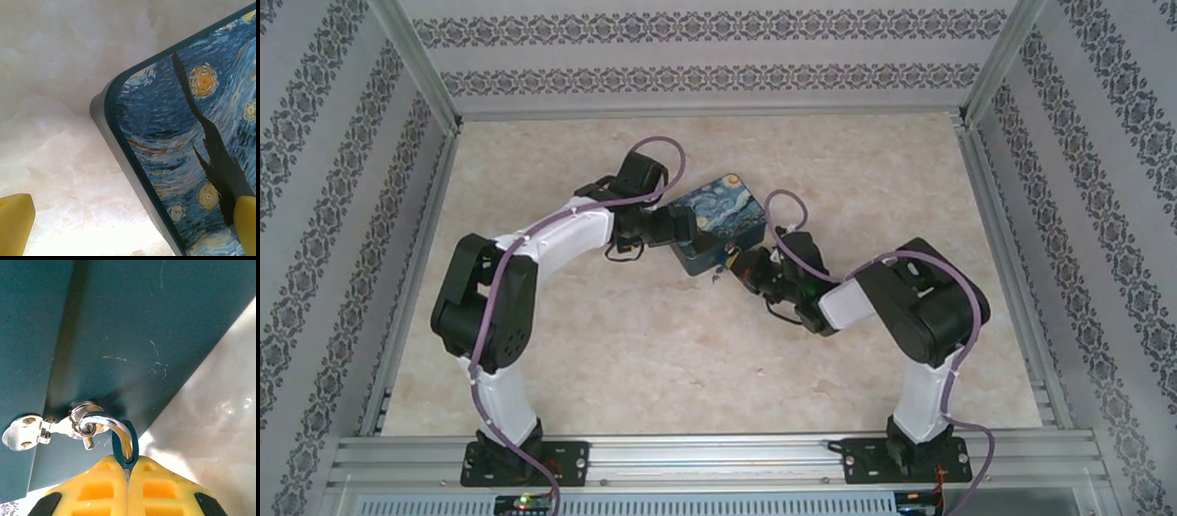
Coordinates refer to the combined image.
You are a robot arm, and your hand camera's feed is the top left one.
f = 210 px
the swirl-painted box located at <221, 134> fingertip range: 0.049 meters
